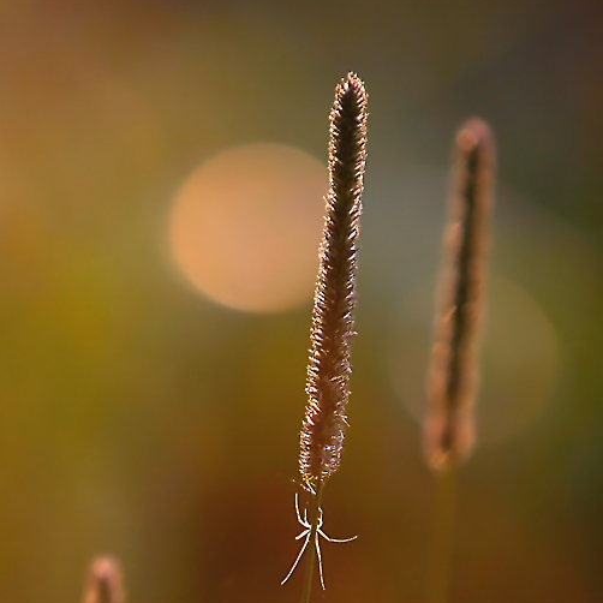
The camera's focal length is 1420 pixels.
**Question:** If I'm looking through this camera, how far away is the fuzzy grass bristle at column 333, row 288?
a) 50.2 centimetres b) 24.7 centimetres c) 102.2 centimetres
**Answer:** b) 24.7 centimetres

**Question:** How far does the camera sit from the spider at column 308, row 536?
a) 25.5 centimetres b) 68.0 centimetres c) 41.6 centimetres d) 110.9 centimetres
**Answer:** a) 25.5 centimetres

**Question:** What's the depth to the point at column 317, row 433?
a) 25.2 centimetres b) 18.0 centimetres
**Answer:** a) 25.2 centimetres

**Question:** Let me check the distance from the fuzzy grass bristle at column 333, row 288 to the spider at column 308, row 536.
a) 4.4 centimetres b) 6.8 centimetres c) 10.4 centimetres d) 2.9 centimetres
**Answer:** a) 4.4 centimetres

